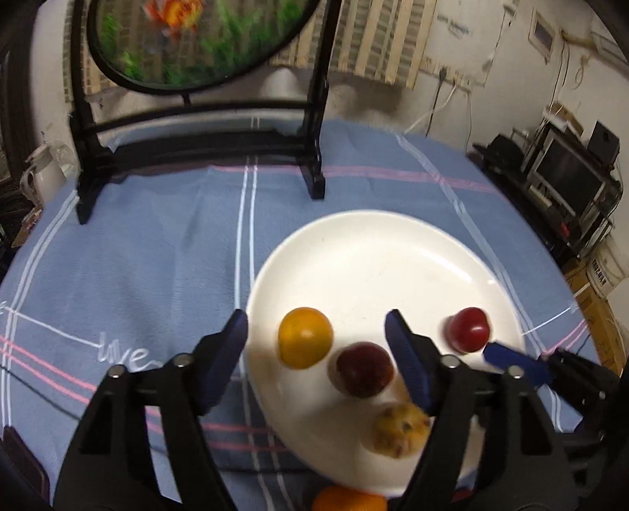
Give the depth of pixel (180, 244) relative to the camera. I need it in inches. No need to be exact.
Answer: 8 inches.
is the camera less than 2 inches away from pixel (513, 352)
Answer: No.
Which is closest to the camera between pixel (396, 282) and pixel (267, 357)?
Answer: Pixel (267, 357).
So is pixel (261, 390) further from the camera than 2 inches, would you say?
Answer: Yes.
